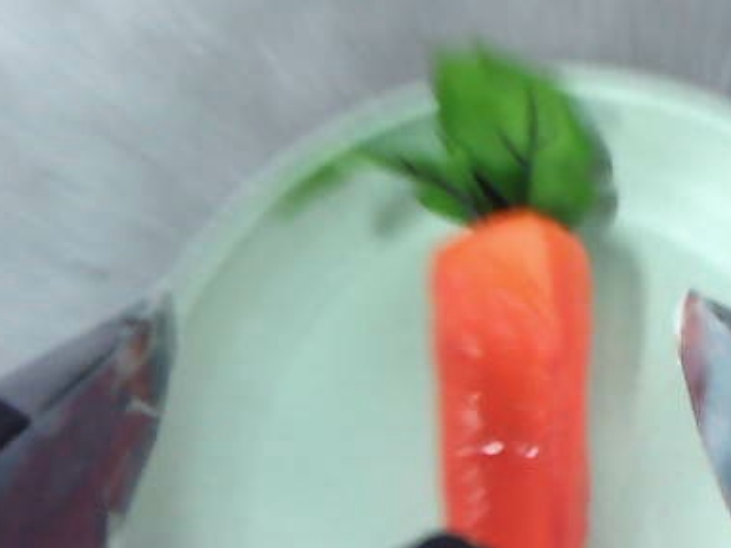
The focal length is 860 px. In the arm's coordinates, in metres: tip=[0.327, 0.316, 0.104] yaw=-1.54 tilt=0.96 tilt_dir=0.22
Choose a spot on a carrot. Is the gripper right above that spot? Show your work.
Carrot: pixel (510, 382)
Where the gripper would land: (501, 413)
Offset right in the picture ≈ 0.003 m
Offset up in the picture ≈ 0.006 m
Picture right, in the arm's axes = (cos(yaw), sin(yaw)) = (cos(-1.54), sin(-1.54)) = (0.031, -1.000)
Picture up, in the arm's axes = (-sin(yaw), cos(yaw)) = (1.000, 0.031)
Move = offset right × picture right + offset up × picture up = 0.003 × (0.031, -1.000) + 0.006 × (1.000, 0.031) = (0.006, -0.003) m
New position = tip + move = (0.327, 0.316) + (0.006, -0.003) = (0.333, 0.313) m
Length of the move = √(0.006² + (-0.003)²) = 0.007 m
Lined up (within 0.02 m)? 0.007 < 0.02, so yes
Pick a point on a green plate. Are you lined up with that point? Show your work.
Green plate: pixel (281, 419)
Where the gripper would land: (501, 413)
Offset right in the picture ≈ -0.065 m
Offset up in the picture ≈ 0.012 m
Picture right, in the arm's axes = (cos(yaw), sin(yaw)) = (cos(-1.54), sin(-1.54)) = (0.031, -1.000)
Picture up, in the arm's axes = (-sin(yaw), cos(yaw)) = (1.000, 0.031)
Move = offset right × picture right + offset up × picture up = -0.065 × (0.031, -1.000) + 0.012 × (1.000, 0.031) = (0.010, 0.065) m
New position = tip + move = (0.327, 0.316) + (0.010, 0.065) = (0.337, 0.381) m
Length of the move = √(0.010² + 0.065²) = 0.066 m
Lined up (within 0.02 m)? 0.066 ≥ 0.02, so no
